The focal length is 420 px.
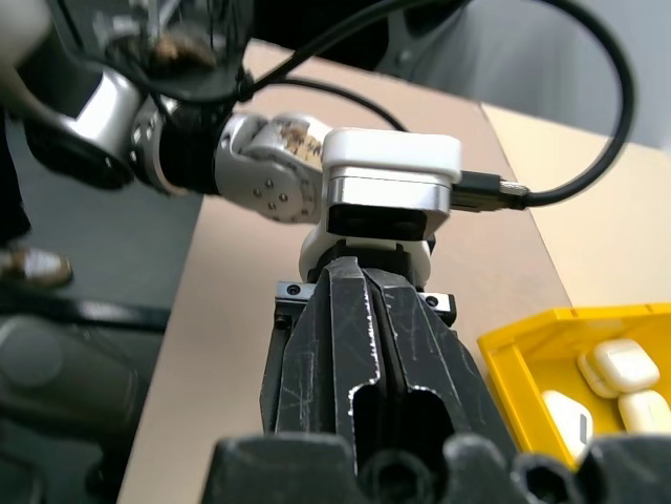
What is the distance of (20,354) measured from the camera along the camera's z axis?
1.216 ft

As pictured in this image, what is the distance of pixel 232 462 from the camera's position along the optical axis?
4.3cm

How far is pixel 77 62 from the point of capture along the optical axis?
0.24 m

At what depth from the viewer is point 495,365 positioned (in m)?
0.32

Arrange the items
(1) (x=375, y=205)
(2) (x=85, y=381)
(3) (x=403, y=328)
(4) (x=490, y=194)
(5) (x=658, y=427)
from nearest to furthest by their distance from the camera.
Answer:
(3) (x=403, y=328), (1) (x=375, y=205), (4) (x=490, y=194), (5) (x=658, y=427), (2) (x=85, y=381)

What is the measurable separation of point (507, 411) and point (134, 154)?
1.009ft

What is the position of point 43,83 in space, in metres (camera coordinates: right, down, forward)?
(-0.158, -0.093, 0.226)

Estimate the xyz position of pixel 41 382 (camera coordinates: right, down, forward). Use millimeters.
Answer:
(-261, 119, 371)

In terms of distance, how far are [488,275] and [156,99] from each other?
0.34 meters

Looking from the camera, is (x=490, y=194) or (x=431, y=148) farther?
(x=490, y=194)

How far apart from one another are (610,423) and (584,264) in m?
0.21

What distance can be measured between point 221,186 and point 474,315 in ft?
0.85

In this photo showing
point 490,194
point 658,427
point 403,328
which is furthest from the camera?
point 658,427

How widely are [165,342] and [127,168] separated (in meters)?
0.12

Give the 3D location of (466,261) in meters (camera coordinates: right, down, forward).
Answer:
(0.141, 0.011, 0.428)

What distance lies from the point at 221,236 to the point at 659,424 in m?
0.38

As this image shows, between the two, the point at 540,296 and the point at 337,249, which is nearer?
the point at 337,249

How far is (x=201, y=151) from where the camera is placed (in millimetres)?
244

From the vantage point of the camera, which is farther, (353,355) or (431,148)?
(431,148)

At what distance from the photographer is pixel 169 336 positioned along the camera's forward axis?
0.29 meters

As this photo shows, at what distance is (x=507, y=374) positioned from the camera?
1.012ft

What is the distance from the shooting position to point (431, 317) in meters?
0.07

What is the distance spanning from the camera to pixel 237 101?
0.759ft
